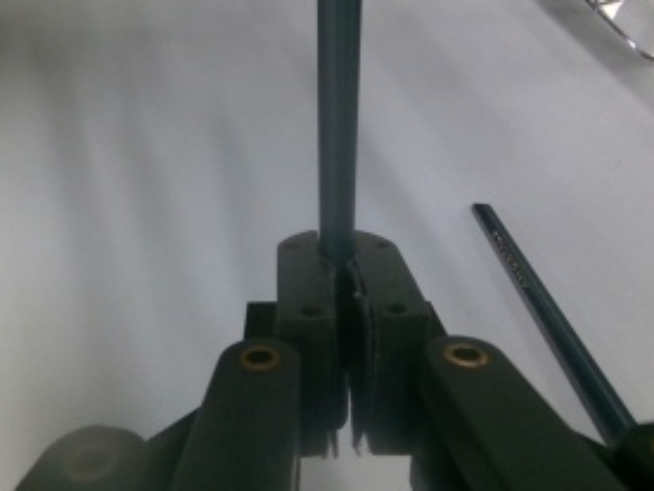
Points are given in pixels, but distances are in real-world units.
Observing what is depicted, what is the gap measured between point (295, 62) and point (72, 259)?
13.4 centimetres

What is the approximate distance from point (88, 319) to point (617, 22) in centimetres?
25.7

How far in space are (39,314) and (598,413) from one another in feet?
0.624

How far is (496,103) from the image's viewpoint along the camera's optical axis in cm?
22.4

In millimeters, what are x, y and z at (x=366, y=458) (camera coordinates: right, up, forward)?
(11, -64, 156)

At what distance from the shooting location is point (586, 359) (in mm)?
164

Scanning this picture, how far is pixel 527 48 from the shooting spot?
0.787ft

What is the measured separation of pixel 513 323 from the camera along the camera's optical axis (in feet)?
0.575

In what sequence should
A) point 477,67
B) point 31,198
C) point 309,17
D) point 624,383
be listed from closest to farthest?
point 624,383
point 31,198
point 477,67
point 309,17

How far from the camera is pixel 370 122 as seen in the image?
0.223 m

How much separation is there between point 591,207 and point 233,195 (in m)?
0.135

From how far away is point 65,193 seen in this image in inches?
8.32

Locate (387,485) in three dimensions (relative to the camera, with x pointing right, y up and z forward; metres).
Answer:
(0.017, -0.070, 0.152)

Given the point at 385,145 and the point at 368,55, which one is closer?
the point at 385,145

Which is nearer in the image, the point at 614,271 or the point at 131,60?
the point at 614,271

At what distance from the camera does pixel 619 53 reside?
235 millimetres

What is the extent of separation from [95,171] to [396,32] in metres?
0.155

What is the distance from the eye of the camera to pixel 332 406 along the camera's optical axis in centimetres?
7.8

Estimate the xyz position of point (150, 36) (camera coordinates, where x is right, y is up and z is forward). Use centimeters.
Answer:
(-9.2, 10.8, 25.9)

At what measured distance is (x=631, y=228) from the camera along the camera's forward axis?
19.1 cm

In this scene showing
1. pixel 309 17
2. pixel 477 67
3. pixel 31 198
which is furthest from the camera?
pixel 309 17

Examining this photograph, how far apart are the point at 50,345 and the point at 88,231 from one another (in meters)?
0.048

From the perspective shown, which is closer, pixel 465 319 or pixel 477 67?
pixel 465 319
